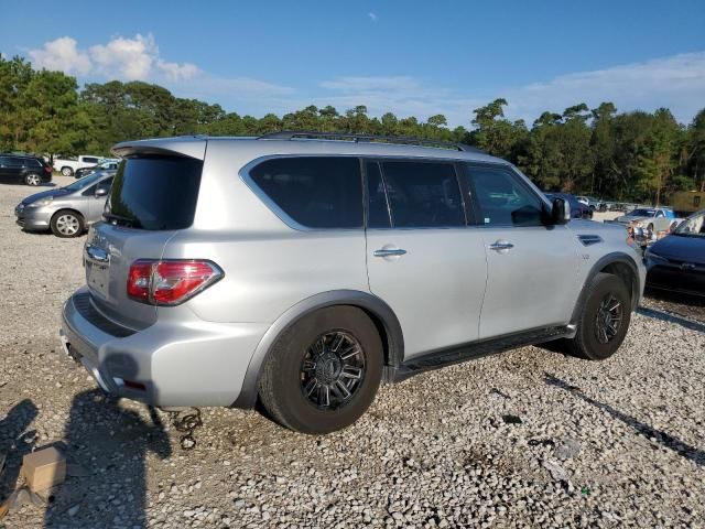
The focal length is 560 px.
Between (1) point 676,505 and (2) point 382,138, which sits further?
(2) point 382,138

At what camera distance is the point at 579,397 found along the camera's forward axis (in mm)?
4262

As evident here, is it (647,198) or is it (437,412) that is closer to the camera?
(437,412)

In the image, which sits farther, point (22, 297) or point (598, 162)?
point (598, 162)

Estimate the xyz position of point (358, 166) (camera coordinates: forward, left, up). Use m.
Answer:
(3.64, -0.04, 0.63)

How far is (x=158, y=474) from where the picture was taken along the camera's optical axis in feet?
9.96

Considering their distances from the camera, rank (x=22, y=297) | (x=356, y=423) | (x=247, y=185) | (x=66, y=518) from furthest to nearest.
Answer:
(x=22, y=297) > (x=356, y=423) > (x=247, y=185) > (x=66, y=518)

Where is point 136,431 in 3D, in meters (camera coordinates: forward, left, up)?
(3.49, 1.35, -1.04)

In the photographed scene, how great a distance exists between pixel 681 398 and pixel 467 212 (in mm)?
2246

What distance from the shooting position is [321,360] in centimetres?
336

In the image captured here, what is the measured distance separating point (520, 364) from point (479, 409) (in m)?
1.15

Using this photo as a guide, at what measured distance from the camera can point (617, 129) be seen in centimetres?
6794

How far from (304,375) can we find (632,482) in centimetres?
194

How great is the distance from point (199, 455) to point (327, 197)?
1704mm

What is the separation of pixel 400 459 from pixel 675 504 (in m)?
1.46

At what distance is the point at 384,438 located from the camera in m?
3.53

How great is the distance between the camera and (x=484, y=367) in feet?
15.9

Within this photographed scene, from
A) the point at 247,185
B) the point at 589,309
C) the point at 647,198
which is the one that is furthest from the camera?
the point at 647,198

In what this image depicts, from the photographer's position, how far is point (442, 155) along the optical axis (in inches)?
163

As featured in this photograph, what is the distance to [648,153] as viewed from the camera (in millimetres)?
57781

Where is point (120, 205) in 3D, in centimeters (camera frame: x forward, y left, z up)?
(355, 147, 37)

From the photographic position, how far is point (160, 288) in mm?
2891

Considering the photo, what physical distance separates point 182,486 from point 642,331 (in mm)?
5405
